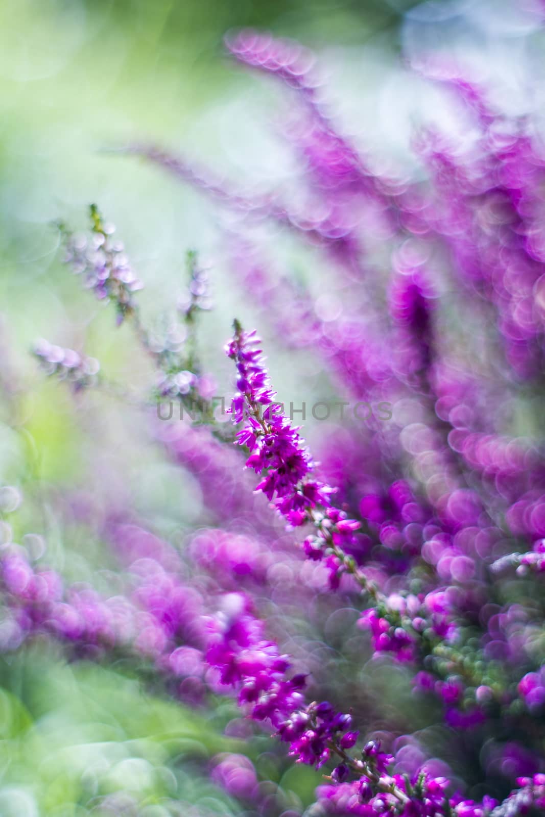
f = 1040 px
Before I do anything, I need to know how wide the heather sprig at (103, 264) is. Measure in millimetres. Approximately 12 millimeters.
